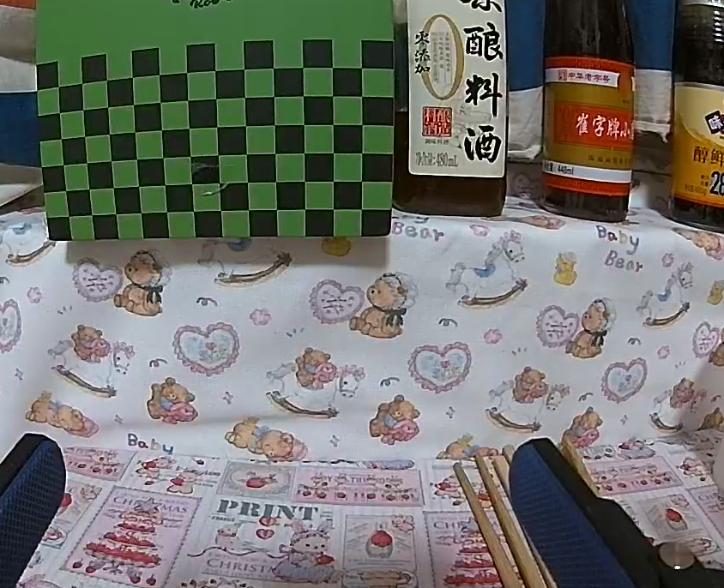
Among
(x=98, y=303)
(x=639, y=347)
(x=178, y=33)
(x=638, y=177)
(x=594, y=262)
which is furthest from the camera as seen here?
(x=638, y=177)

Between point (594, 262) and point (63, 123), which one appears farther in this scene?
point (594, 262)

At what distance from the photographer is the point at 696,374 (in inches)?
12.74

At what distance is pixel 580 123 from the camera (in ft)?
0.974

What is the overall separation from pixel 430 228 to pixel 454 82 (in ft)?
0.281

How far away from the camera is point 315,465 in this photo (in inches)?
12.14

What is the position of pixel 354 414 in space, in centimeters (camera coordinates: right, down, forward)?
(-0.3, 7.1, 30.6)

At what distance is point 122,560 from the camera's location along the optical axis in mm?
212

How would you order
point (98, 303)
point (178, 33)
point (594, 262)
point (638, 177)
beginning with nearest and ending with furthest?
point (178, 33) → point (98, 303) → point (594, 262) → point (638, 177)

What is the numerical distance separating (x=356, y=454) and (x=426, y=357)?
7.6 centimetres

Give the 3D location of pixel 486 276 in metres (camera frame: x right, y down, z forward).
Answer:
(0.069, -0.009, 0.286)

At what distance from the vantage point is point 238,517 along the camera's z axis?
25.6cm

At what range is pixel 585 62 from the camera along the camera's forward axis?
0.932ft

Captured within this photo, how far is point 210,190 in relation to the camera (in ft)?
0.770

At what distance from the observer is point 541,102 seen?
321mm

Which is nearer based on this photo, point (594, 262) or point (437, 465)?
point (594, 262)

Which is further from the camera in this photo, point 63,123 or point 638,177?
point 638,177

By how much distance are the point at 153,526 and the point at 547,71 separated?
0.356 meters

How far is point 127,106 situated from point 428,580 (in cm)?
26.2

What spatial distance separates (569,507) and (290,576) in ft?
0.579

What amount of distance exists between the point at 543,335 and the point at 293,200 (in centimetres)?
16.6

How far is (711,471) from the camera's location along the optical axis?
0.949 feet

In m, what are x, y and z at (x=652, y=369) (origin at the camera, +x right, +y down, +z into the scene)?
(0.200, 0.051, 0.318)
